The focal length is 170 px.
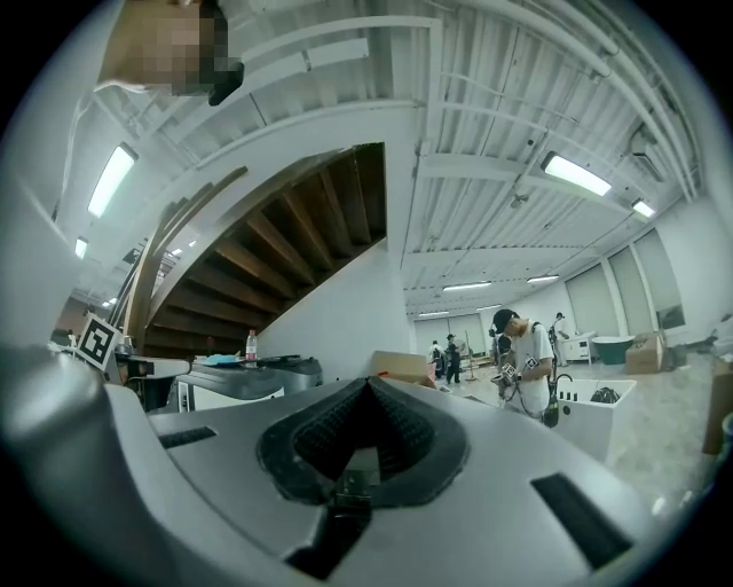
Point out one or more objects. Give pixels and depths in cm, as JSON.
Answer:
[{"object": "bottle", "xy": [252, 343], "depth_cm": 92.5}, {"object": "washing machine", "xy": [247, 378], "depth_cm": 66.1}]

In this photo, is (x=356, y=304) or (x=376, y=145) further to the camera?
(x=356, y=304)

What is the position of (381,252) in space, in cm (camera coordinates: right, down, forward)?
(17.8, -49.1, 214.9)

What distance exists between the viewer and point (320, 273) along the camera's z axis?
2.029 metres

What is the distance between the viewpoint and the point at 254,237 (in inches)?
41.89

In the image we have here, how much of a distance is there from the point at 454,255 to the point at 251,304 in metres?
3.002

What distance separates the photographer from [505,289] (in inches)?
153.36

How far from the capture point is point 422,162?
1037 mm

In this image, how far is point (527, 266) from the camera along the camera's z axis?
3.225 meters

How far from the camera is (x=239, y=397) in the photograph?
56.8 cm

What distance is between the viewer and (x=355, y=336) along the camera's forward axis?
1875 mm

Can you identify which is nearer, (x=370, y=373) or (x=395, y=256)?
(x=370, y=373)

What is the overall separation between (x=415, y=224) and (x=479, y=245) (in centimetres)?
159.9

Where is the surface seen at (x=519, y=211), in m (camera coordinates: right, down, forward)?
(1.996, -1.057, 1.728)

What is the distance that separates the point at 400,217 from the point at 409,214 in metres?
0.093

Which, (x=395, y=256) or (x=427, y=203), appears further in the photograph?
(x=395, y=256)

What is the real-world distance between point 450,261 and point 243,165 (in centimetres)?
316.6

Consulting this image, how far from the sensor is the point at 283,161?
36.81 inches
